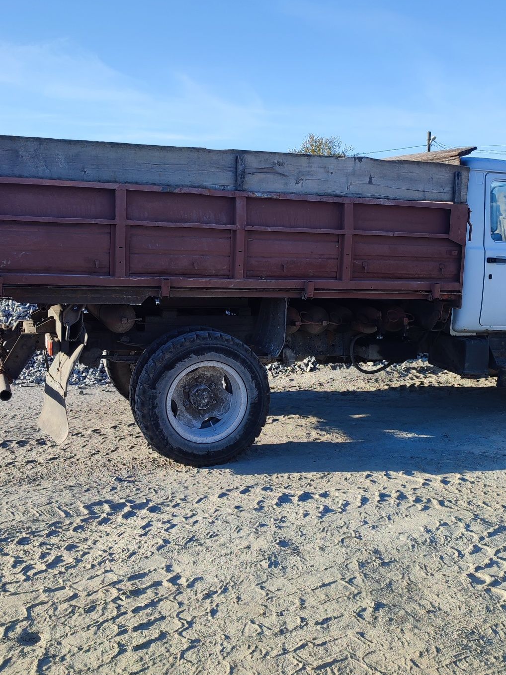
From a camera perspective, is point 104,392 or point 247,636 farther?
point 104,392

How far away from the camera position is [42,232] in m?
5.41

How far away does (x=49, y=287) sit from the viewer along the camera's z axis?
5.58m

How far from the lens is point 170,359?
5721 mm

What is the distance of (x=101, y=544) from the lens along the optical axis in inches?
168

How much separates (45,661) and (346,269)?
13.0 feet

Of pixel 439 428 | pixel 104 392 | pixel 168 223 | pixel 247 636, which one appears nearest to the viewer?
pixel 247 636

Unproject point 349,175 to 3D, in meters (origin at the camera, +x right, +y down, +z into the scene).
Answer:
(0.85, -1.42, 6.16)

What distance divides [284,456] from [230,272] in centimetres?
164

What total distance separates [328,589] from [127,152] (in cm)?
359

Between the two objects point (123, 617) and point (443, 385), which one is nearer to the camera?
point (123, 617)

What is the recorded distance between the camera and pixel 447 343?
7.36m

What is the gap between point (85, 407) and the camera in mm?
8070

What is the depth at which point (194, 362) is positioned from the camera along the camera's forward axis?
5807mm

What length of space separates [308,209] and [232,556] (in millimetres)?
3054

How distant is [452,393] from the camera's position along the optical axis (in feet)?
29.0

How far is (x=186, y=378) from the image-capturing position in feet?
19.4

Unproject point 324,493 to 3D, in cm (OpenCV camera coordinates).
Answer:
(51, 110, 517)

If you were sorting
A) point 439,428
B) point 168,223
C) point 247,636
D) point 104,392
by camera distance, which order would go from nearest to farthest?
point 247,636, point 168,223, point 439,428, point 104,392

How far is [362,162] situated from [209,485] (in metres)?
3.04

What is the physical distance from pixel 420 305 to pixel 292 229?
1836 millimetres

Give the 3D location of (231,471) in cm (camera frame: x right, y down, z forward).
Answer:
(-17, 106, 574)

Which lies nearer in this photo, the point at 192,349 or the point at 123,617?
the point at 123,617
